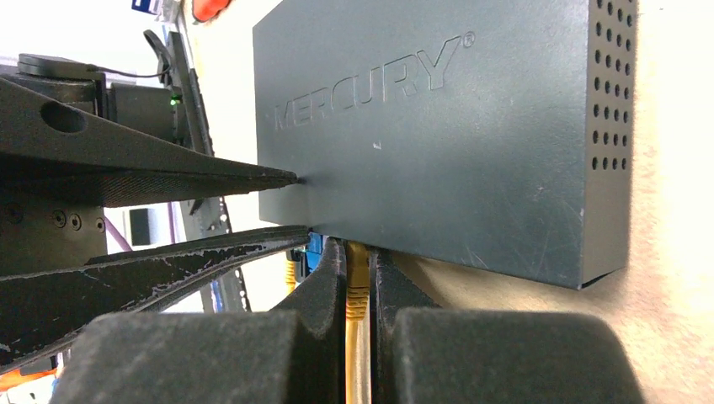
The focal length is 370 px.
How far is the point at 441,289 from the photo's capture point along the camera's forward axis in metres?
0.129

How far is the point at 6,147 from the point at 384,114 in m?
0.089

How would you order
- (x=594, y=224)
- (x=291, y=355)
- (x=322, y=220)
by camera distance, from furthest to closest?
(x=322, y=220), (x=594, y=224), (x=291, y=355)

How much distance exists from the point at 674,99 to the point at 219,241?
0.411ft

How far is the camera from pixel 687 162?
0.074 m

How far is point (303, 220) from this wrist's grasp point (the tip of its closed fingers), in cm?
3.1

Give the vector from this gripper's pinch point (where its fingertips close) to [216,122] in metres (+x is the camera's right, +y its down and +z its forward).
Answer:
(-0.127, -0.100, 0.171)

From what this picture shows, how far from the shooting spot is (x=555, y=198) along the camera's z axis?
0.223 ft

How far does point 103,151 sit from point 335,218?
0.071 metres

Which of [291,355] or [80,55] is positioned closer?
[291,355]

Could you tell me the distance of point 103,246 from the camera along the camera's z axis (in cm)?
13.7

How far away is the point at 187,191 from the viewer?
0.127 m

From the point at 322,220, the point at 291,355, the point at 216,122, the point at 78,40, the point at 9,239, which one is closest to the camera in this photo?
the point at 291,355

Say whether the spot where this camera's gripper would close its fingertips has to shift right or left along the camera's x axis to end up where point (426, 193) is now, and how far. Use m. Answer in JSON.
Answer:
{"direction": "right", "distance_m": 0.018}

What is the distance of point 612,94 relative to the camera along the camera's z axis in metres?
0.069

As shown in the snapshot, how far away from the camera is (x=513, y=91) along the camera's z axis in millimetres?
73

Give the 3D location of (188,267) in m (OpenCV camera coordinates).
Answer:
(-0.052, 0.018, 0.108)

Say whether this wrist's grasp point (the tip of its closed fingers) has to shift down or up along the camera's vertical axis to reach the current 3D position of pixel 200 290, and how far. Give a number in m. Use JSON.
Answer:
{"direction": "down", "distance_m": 0.060}

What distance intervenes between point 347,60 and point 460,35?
45 mm

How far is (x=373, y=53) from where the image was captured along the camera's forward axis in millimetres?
107

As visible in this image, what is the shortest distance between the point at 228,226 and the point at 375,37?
242mm

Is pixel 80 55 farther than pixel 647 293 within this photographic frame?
Yes

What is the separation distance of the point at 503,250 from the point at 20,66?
384 mm

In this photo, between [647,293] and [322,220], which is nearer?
[647,293]

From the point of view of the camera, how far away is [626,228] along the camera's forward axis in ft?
0.256

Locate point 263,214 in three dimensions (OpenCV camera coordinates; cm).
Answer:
(-5.0, 0.4, 18.4)

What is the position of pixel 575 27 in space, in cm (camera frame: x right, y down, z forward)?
(3.7, -3.2, 6.4)
